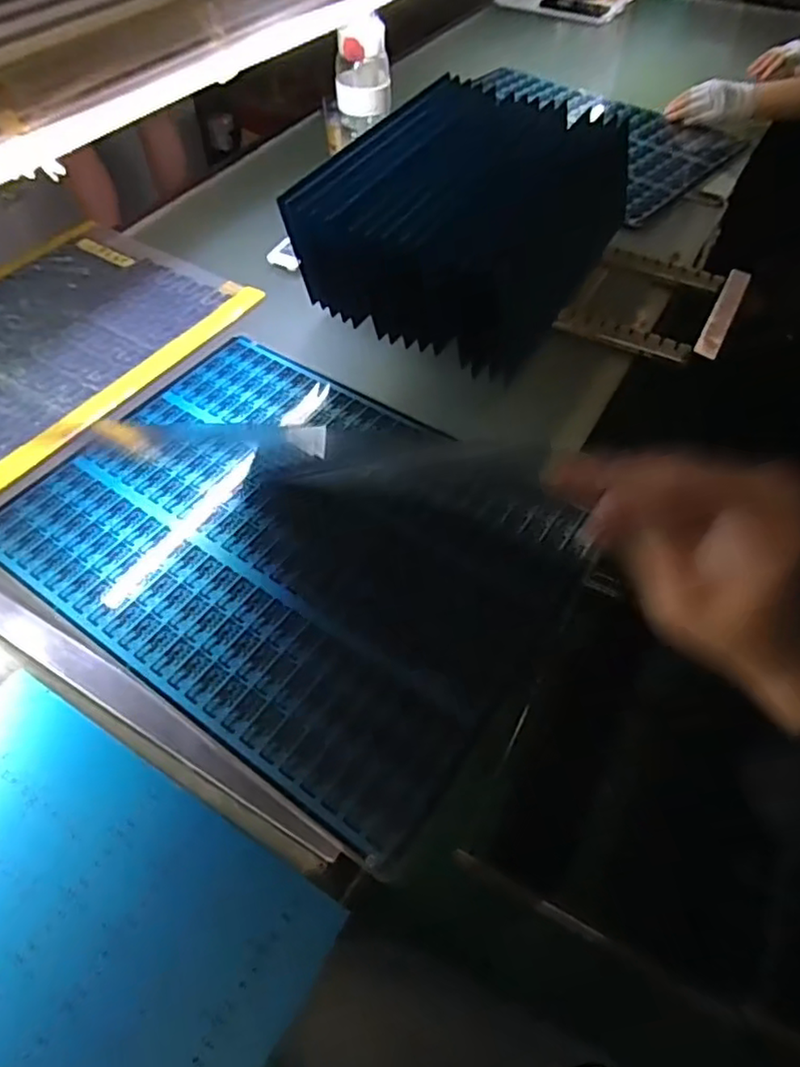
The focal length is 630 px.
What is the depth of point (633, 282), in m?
0.814
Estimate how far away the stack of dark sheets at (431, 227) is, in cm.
82.7
